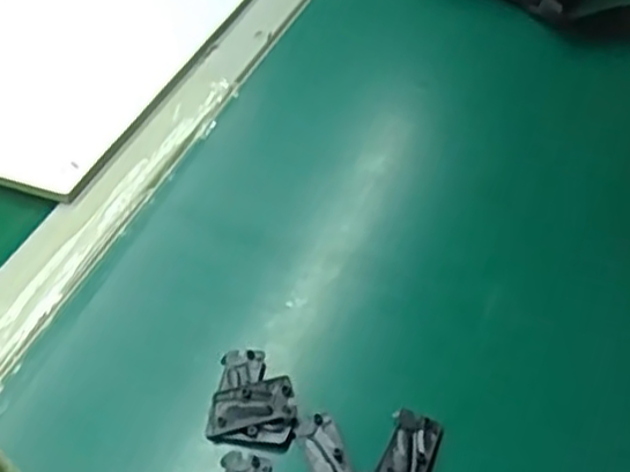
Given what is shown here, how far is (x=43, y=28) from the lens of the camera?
724mm

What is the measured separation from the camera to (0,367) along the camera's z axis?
0.357 meters

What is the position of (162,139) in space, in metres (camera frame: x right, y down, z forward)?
(-0.087, -0.055, 0.467)

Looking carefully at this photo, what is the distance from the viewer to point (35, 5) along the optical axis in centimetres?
72.0

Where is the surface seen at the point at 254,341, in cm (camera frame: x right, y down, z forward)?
(-2.7, 4.6, 36.8)

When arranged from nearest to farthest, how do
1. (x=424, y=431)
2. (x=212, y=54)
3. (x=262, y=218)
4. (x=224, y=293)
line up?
(x=424, y=431), (x=224, y=293), (x=262, y=218), (x=212, y=54)

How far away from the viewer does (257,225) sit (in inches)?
16.68

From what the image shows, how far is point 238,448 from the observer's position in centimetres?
32.8

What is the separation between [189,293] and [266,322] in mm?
39

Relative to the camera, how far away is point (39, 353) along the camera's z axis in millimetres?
360

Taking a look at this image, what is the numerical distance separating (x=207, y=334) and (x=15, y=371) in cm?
8.5

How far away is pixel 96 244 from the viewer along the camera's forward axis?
0.406m

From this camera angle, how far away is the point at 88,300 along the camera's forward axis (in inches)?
15.05

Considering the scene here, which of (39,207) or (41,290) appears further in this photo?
(39,207)

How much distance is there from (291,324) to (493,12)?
11.88 inches

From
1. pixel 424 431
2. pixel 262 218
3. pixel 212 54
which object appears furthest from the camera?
pixel 212 54

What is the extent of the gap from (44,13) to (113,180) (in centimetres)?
35.9

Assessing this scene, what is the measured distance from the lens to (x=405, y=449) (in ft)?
1.070

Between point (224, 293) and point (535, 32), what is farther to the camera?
point (535, 32)

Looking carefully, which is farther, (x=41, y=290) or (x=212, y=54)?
(x=212, y=54)

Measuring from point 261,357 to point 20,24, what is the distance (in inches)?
19.49

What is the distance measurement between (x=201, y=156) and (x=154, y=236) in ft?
0.226

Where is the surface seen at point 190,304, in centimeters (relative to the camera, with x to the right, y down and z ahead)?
(-5.7, 3.1, 38.0)
